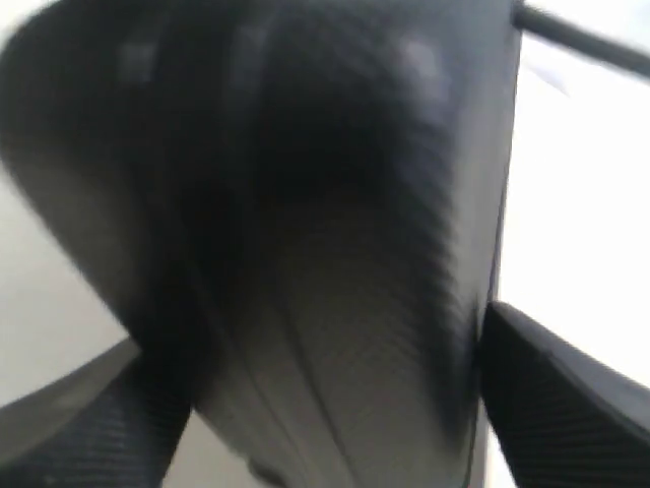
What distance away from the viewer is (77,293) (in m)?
0.209

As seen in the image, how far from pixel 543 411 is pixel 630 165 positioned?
459mm

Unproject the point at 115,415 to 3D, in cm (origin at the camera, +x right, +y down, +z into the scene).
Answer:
(-3.2, 3.0, 7.8)

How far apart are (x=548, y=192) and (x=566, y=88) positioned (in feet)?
0.558

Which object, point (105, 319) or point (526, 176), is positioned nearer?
point (105, 319)

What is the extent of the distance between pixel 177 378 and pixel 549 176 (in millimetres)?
373

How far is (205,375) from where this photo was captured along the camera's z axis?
3.76 inches

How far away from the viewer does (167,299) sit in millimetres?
79

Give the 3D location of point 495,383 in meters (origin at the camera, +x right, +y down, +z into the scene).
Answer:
(0.037, 0.035, 0.110)

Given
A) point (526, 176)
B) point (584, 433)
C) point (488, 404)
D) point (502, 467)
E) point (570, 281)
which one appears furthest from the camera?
point (526, 176)

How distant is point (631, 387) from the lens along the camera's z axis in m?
0.079

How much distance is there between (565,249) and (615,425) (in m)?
0.320

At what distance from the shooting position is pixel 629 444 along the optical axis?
2.51 inches

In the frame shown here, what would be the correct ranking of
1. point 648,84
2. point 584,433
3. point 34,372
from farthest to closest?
point 648,84 > point 34,372 > point 584,433

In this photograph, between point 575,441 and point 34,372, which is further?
point 34,372

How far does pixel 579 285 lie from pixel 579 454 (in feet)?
0.979

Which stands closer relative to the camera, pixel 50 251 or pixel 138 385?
pixel 138 385

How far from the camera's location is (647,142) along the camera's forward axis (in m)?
0.508

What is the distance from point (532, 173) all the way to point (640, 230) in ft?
0.344

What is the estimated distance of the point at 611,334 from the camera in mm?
328

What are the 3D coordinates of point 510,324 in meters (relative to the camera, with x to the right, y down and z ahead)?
(0.038, 0.021, 0.103)

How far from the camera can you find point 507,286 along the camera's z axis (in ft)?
1.029

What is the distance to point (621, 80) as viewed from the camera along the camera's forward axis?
20.06 inches
